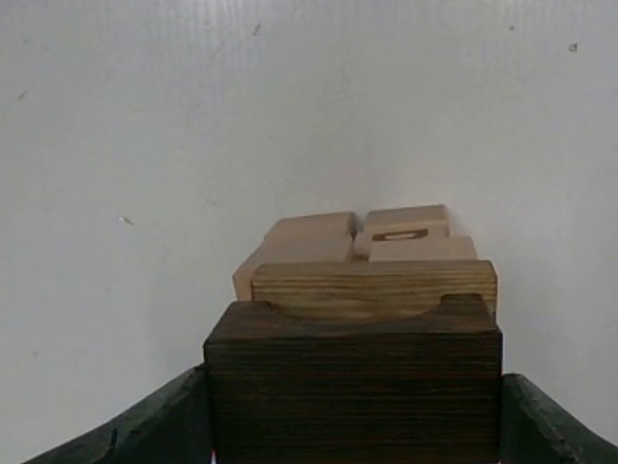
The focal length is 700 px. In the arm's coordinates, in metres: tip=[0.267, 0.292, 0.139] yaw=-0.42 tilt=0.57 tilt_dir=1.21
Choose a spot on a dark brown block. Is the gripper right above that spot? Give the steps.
Dark brown block: at (309, 395)
Spot straight below the gripper: (355, 385)
Offset right in the image ≈ -0.009 m
Offset up in the image ≈ 0.001 m
Image right, in the arm's axes = (cos(yaw), sin(yaw)) = (cos(-0.42), sin(-0.42)) = (0.913, -0.408)
Image up, in the arm's axes = (-sin(yaw), cos(yaw)) = (0.408, 0.913)
Move = offset right × image right + offset up × image up = -0.009 × (0.913, -0.408) + 0.001 × (0.408, 0.913) = (-0.008, 0.005) m
New position = tip + move = (0.267, 0.292) + (-0.008, 0.005) = (0.259, 0.297) m
Length of the move = √((-0.008)² + 0.005²) = 0.009 m
Lined up (within 0.02 m)? 0.009 < 0.02, so yes
